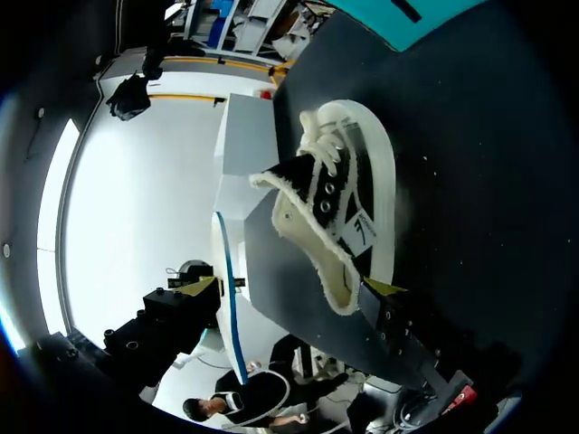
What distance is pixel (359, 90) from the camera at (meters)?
0.219 meters, roughly.
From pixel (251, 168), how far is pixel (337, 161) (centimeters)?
~29.7 centimeters
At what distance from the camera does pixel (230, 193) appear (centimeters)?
Its depth is about 49.8 centimeters.
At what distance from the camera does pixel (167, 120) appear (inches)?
Roughly 58.1 inches from the viewpoint.
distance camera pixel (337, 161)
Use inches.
It's about 6.9 inches away.
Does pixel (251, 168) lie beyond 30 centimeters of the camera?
yes
